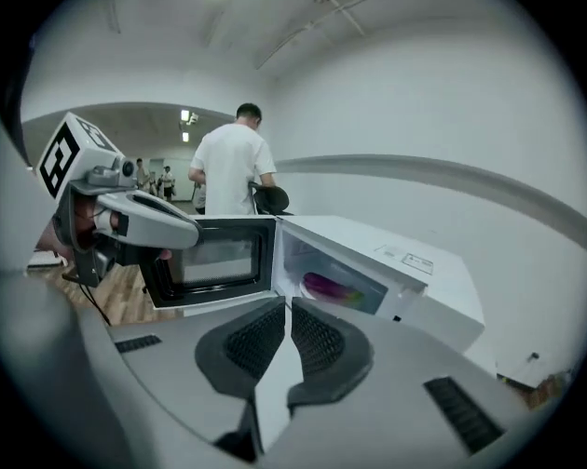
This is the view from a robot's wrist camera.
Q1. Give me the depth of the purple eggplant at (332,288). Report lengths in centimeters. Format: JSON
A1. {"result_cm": 37.8}

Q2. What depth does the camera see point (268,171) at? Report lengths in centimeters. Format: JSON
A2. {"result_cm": 84.8}

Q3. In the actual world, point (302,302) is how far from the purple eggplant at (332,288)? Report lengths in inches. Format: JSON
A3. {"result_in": 12.3}

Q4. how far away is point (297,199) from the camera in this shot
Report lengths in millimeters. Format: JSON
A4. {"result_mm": 1983}

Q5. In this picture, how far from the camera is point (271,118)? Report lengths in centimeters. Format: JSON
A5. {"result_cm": 206.5}

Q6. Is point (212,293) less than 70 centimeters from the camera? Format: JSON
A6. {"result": true}

